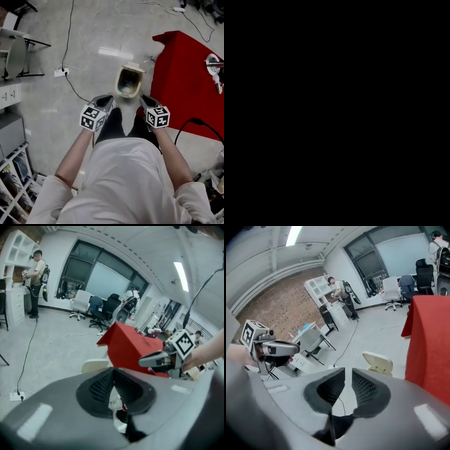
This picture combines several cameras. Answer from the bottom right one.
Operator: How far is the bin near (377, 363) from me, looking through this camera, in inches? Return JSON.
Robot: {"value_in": 13.6}
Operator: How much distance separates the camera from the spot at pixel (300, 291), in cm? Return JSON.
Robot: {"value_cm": 175.6}
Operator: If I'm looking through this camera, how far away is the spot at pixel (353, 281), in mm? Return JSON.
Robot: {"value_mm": 1837}
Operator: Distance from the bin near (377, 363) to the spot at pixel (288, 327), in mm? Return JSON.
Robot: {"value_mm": 2267}
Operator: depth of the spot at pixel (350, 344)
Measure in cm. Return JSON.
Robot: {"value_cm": 141.2}
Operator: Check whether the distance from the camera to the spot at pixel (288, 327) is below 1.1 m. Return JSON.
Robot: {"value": false}
